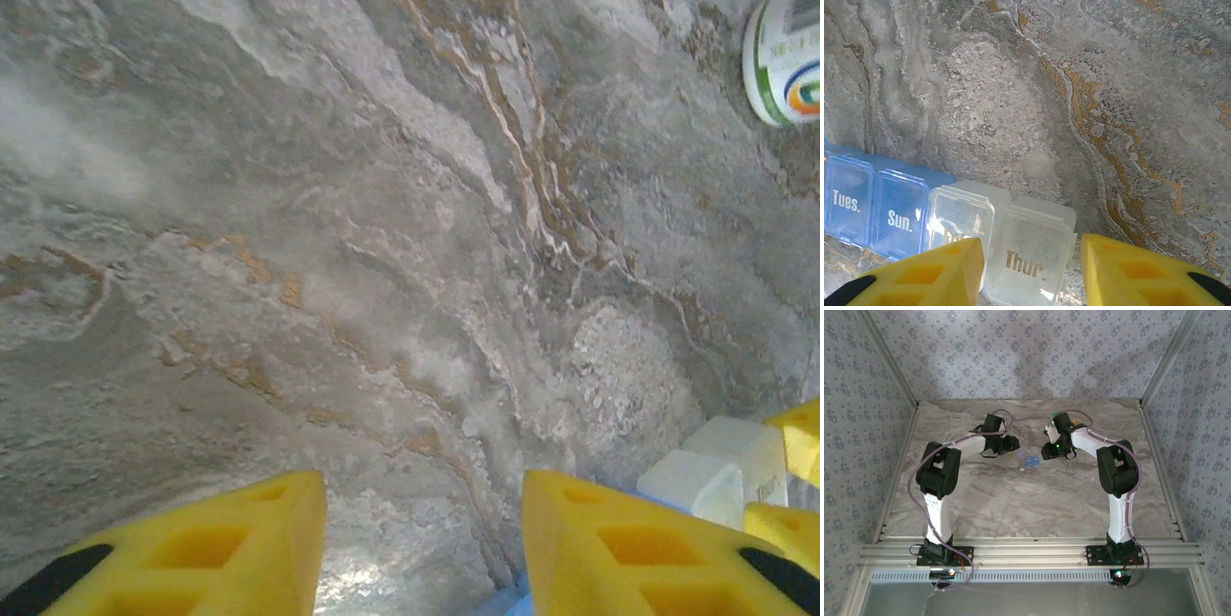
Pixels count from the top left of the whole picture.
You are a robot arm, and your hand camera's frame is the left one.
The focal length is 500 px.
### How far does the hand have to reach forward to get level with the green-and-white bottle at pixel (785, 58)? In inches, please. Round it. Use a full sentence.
Along where the gripper points, the separation between its tips and the green-and-white bottle at pixel (785, 58) is 5in.

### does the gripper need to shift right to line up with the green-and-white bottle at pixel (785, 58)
Yep

